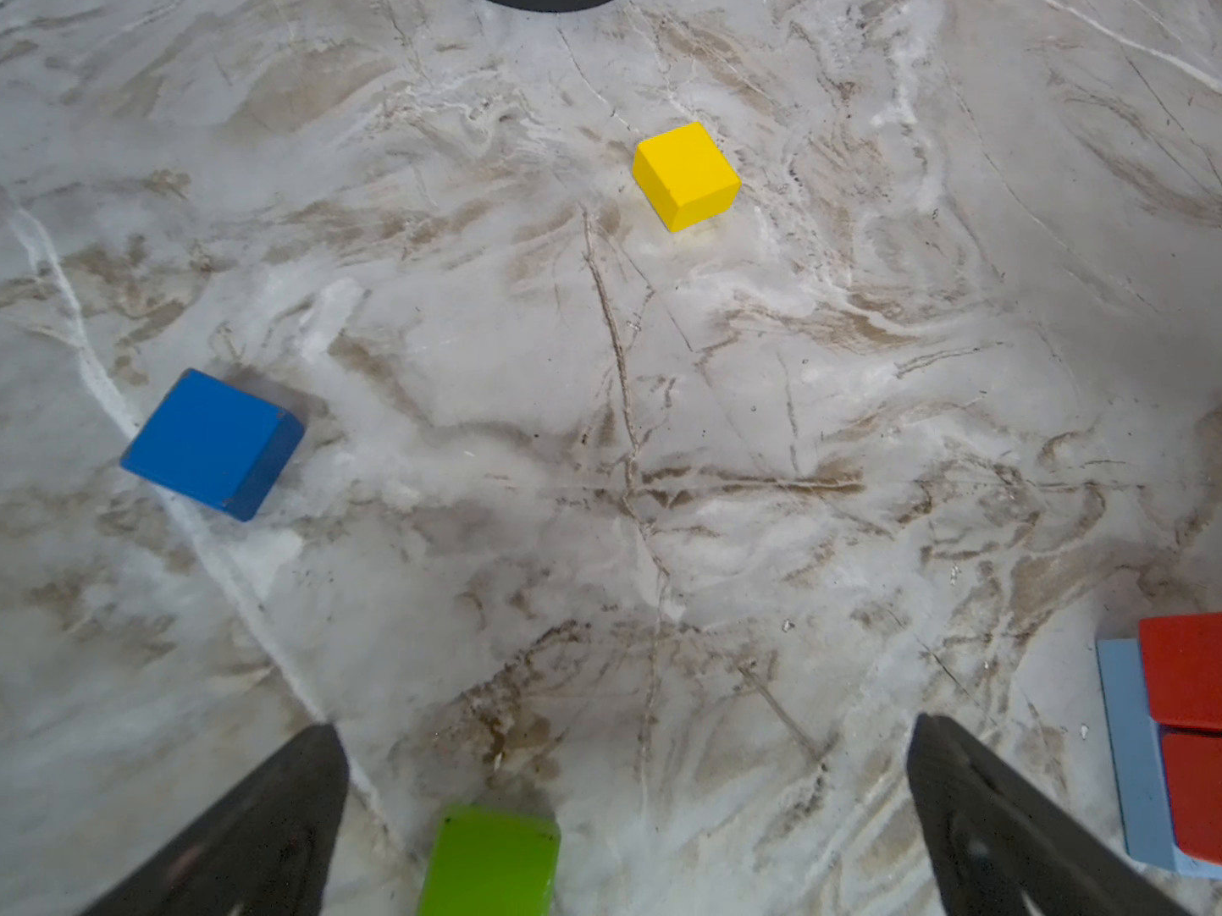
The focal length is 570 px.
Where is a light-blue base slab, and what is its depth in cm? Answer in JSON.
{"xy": [1131, 745], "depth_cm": 18.0}
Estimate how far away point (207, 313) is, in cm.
18.1
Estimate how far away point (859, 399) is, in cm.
21.3
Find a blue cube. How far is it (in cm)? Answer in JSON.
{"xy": [211, 443], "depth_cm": 15.4}
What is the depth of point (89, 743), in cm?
14.1
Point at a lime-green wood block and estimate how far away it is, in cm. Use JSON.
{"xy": [490, 859], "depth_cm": 13.5}
